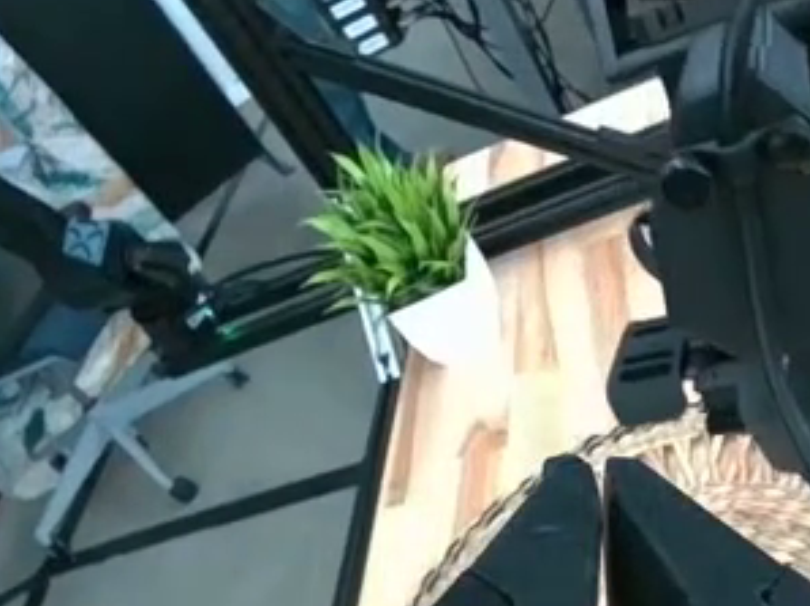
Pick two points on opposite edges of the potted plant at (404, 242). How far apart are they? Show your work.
Actual size ≈ 13.6 cm
Edges: (332, 196), (496, 301)
Size in the image = √((496 − 332)² + (301 − 196)²) = 195 px
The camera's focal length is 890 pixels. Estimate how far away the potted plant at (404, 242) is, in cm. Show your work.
Depth = focal length × actual size / size in the image = 890 × 13.6 / 195 = 62.1 cm
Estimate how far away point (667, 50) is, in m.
0.248
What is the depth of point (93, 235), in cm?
72.6
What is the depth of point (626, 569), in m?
0.090
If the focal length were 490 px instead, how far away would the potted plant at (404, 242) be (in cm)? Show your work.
Depth = focal length × actual size / size in the image = 490 × 13.6 / 195 = 34.2 cm
